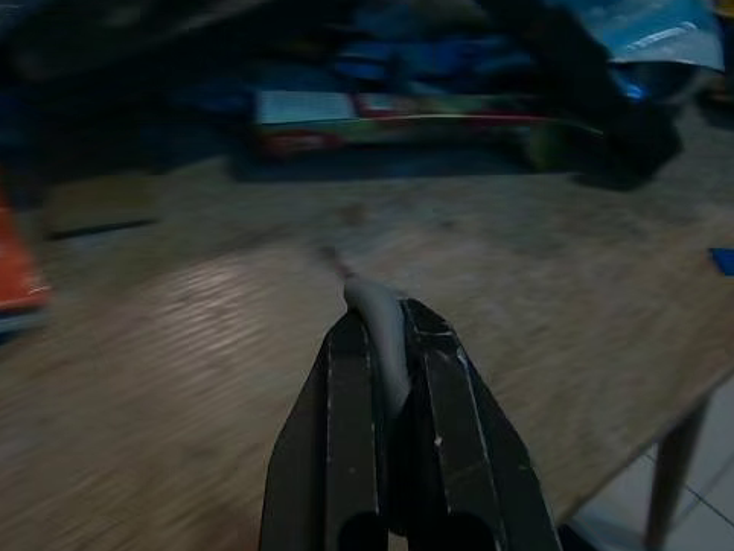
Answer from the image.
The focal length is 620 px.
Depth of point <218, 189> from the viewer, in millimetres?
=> Estimated at 281 millimetres.
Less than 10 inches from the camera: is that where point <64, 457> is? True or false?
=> True
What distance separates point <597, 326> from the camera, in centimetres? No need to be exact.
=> That's 24 centimetres.
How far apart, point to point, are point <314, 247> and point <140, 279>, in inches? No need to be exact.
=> 3 inches
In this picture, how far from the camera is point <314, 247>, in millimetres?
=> 260 millimetres or so.
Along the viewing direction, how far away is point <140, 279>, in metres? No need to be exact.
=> Around 0.24 metres.
